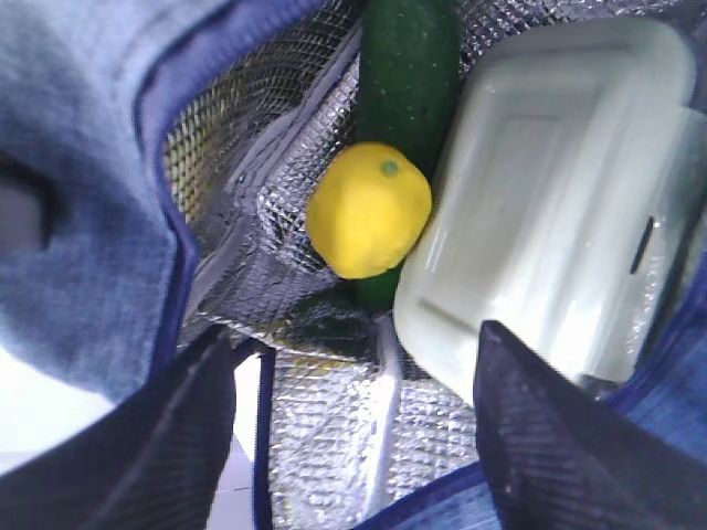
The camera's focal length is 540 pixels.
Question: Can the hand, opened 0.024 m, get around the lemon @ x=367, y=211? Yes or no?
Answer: no

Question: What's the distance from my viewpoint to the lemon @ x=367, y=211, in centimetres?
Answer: Maybe 20.4 cm.

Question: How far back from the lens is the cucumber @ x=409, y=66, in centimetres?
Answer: Its depth is about 20.8 cm.

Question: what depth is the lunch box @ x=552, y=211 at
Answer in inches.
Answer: 6.7 in.

